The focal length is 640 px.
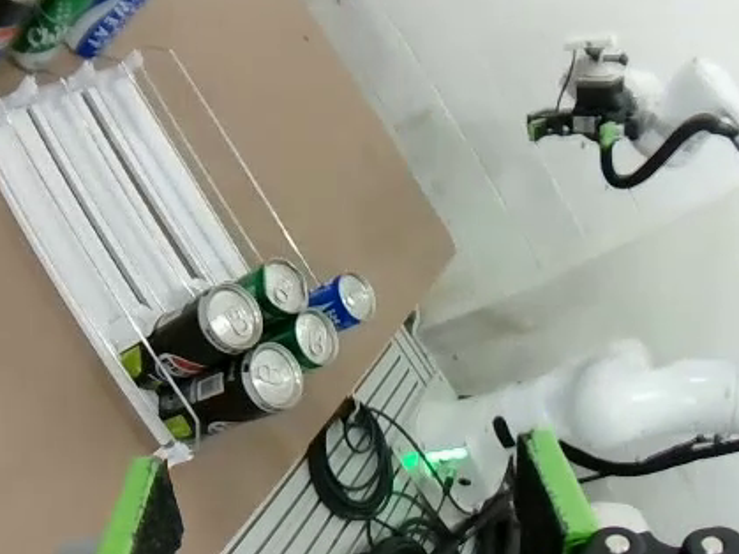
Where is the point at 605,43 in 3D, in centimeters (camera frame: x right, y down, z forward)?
(31.2, -30.5, 76.4)

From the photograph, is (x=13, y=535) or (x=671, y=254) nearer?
(x=13, y=535)

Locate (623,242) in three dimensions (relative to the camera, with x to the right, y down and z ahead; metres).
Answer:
(0.814, -0.107, 1.942)

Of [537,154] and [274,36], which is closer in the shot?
[274,36]

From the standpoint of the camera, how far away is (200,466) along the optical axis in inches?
22.61

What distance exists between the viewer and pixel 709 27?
60.47 inches

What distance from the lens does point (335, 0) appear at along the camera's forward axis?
1980 mm

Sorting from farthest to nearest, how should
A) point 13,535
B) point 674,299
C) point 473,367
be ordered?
point 473,367 > point 674,299 > point 13,535

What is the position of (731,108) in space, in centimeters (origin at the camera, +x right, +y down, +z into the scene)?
(49.4, -22.6, 75.5)

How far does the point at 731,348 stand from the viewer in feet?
6.205

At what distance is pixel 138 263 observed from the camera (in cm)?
59.5

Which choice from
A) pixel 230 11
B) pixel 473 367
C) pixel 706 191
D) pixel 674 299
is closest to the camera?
pixel 230 11

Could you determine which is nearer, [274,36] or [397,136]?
[274,36]

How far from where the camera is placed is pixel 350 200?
36.62 inches

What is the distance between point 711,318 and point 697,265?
0.196 meters

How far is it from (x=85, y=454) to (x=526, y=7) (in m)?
1.740

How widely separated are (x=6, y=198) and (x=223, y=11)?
0.486 metres

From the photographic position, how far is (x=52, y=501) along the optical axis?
450mm

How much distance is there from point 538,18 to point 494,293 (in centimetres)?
95.4

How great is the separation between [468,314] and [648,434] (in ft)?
4.864

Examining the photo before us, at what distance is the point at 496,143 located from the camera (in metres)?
1.993

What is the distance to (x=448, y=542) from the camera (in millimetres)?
987

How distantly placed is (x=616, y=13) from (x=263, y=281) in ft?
5.177
